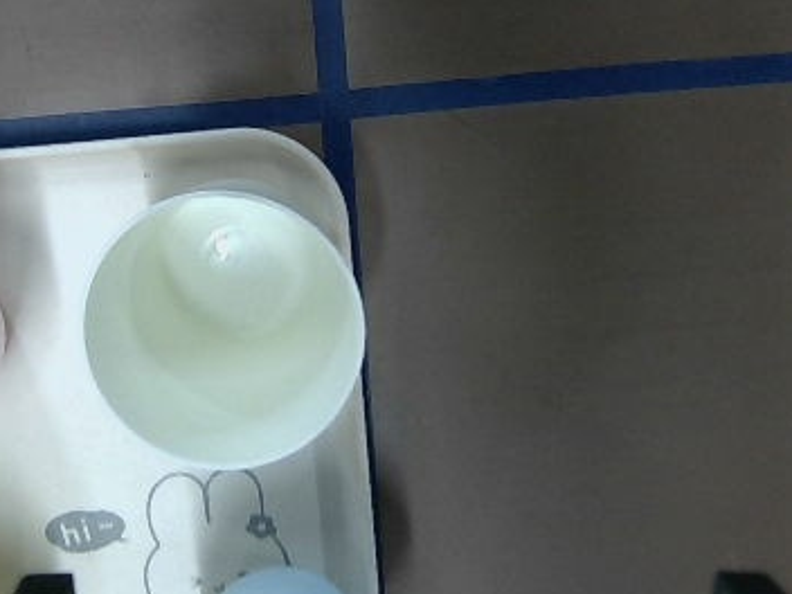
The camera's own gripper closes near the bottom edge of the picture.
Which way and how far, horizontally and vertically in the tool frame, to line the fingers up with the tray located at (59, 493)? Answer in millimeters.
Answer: left: 108 mm; down: 65 mm
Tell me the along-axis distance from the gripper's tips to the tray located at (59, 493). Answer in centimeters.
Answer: 20.6 cm
